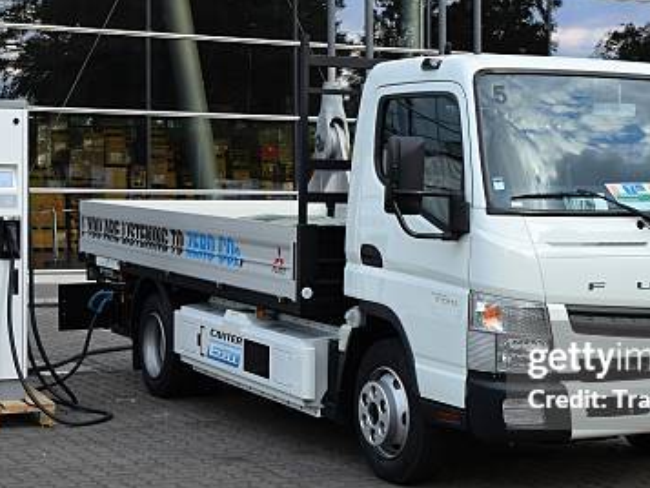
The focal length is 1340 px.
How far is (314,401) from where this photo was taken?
27.3ft

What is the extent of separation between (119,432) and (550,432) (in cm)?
368

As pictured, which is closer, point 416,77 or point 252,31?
point 416,77

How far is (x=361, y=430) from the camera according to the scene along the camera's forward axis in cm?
803

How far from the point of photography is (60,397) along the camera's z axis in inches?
413

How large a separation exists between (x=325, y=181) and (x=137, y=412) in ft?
8.49

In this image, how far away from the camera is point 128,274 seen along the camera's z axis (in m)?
11.7

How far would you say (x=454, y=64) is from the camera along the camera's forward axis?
751 centimetres

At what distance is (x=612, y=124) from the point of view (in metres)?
7.51

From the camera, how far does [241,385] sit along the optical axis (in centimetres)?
930

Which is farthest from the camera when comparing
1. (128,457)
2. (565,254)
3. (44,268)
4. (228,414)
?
(44,268)

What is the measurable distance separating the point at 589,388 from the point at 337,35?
665 inches

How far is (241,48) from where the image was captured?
74.2 ft

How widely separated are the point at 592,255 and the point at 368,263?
4.99ft

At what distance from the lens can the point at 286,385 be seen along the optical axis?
8.54 m

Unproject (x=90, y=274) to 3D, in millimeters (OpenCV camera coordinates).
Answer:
(-2200, 283, 12733)

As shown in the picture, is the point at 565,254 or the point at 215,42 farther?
the point at 215,42

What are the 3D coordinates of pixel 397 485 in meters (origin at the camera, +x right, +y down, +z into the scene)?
(0.42, 1.40, 7.77)

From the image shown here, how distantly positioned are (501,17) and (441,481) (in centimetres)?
1807

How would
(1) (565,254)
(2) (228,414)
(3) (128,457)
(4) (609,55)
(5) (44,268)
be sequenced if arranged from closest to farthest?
(1) (565,254) < (3) (128,457) < (2) (228,414) < (5) (44,268) < (4) (609,55)

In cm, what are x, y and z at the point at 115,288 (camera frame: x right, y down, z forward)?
(-184, 39, 1196)

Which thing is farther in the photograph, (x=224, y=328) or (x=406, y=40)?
(x=406, y=40)

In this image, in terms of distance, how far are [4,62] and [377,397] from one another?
14.7 metres
